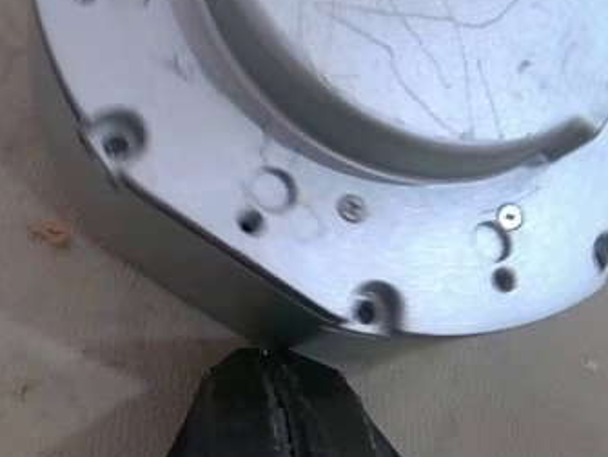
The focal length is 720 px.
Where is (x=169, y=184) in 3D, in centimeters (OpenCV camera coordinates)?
(-1.4, -0.5, 7.5)

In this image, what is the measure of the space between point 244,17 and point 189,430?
0.044 meters

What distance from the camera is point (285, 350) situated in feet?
0.312

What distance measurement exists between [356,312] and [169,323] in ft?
0.101

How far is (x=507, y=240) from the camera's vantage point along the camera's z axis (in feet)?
0.289

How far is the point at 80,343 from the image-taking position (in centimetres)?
9.6

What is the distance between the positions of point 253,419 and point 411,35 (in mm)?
46

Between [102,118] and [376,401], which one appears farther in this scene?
[376,401]

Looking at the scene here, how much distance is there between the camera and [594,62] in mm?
92

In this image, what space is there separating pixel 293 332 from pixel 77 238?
0.113 ft

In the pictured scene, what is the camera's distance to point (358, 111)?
79 mm

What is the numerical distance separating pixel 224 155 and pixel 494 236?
0.109 feet

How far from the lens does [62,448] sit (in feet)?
0.290

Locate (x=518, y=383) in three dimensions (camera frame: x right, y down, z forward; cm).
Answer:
(3.3, 2.4, 11.4)

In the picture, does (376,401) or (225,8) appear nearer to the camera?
(225,8)

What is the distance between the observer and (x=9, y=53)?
0.352 ft

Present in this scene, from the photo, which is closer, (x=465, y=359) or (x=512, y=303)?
(x=512, y=303)

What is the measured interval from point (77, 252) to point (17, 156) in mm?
17

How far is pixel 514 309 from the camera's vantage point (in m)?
0.086

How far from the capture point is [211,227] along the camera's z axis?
0.248 feet

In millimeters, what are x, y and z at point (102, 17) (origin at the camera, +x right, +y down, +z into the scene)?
(-22, -23, 79)
